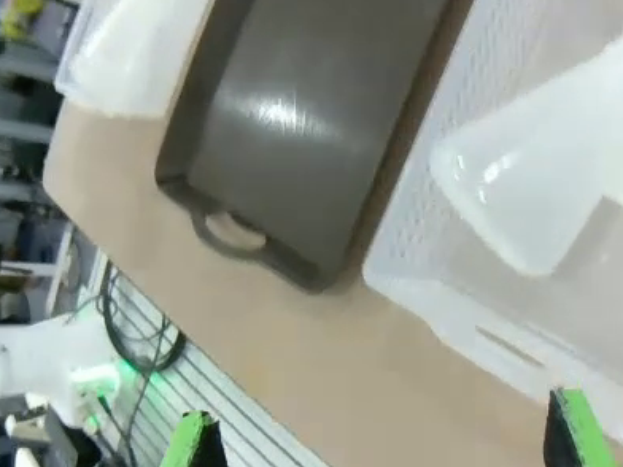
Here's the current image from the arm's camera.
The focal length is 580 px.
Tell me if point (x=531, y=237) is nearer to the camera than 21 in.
yes
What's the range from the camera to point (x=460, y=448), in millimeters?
about 400 mm
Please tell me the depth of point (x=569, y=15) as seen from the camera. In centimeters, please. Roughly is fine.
about 37 cm
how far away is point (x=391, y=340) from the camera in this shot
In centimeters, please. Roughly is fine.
about 45 cm
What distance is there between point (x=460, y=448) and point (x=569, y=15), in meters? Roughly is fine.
about 0.33 m
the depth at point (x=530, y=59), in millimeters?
about 389 mm
